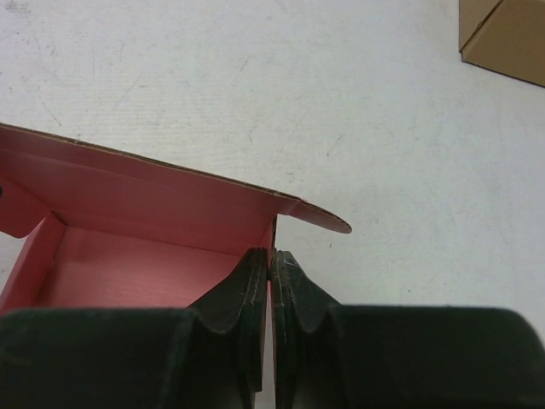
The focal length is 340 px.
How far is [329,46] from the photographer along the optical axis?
0.967 feet

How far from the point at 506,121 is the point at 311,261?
21.6 cm

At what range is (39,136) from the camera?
0.333 ft

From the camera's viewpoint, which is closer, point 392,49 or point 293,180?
point 293,180

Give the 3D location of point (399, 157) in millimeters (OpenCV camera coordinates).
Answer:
(96, -36, 259)

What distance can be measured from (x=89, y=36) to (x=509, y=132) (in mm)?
350

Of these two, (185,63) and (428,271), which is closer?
(428,271)

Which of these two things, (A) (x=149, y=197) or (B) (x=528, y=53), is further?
(B) (x=528, y=53)

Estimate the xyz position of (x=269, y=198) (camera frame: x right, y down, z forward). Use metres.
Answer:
(-0.001, -0.002, 0.112)

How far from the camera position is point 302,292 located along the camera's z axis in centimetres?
9.3

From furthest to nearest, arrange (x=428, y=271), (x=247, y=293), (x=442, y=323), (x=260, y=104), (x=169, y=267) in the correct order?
(x=260, y=104) > (x=428, y=271) > (x=169, y=267) > (x=247, y=293) > (x=442, y=323)

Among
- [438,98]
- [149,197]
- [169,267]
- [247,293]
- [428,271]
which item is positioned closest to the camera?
[247,293]

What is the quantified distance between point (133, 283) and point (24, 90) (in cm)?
16.4

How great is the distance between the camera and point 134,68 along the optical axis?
0.259 metres

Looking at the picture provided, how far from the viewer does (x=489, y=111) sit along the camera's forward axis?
11.39 inches

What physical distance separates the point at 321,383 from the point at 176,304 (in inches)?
6.68

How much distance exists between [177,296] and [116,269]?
0.039m

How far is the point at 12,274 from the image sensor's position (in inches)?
7.00

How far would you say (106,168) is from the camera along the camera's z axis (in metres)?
0.116

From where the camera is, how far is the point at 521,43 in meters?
0.284

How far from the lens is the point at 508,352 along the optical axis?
30mm

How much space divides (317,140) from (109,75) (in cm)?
16.3

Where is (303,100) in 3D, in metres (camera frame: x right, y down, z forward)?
(0.024, -0.082, 0.268)
